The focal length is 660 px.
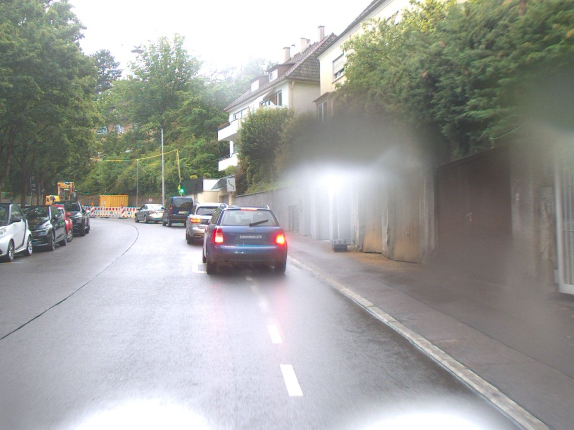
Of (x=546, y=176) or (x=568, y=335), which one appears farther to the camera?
(x=546, y=176)

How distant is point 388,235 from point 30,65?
37.0 ft

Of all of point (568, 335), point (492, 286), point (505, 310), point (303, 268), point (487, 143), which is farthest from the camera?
point (303, 268)

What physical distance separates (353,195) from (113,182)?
5940 centimetres

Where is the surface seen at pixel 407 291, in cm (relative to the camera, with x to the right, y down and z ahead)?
(196, 118, 1082)

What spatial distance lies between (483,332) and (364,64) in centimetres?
1000

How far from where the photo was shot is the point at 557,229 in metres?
9.34

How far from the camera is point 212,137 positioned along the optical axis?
7044cm

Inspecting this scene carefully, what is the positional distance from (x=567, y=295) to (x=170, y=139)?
68032mm

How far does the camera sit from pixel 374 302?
10.1m

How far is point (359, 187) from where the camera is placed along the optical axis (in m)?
20.5

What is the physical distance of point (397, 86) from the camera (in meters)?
12.3

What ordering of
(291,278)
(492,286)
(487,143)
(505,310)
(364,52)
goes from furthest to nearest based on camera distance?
1. (364,52)
2. (291,278)
3. (492,286)
4. (487,143)
5. (505,310)

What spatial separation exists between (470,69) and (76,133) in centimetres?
2611

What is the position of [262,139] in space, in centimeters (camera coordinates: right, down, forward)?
(-149, -435, 4010)

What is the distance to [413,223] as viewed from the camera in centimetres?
1596

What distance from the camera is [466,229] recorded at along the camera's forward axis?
40.8ft

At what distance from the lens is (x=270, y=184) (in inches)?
1513

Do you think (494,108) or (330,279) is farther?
(330,279)

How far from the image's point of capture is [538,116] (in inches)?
338

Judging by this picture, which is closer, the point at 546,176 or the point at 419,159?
the point at 546,176

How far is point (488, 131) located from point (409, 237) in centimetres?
727

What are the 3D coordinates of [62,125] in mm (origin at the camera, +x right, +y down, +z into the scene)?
(-10705, -4090, 31385)
